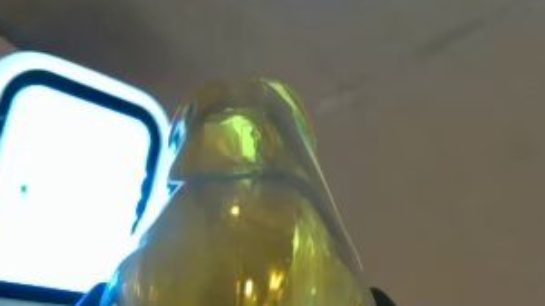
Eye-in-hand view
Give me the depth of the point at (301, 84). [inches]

12.7in

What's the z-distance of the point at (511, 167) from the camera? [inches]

13.4in

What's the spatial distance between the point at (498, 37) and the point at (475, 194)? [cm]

11.9cm

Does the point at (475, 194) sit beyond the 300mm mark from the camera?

yes

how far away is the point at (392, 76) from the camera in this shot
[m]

0.307m

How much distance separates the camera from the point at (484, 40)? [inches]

11.0in

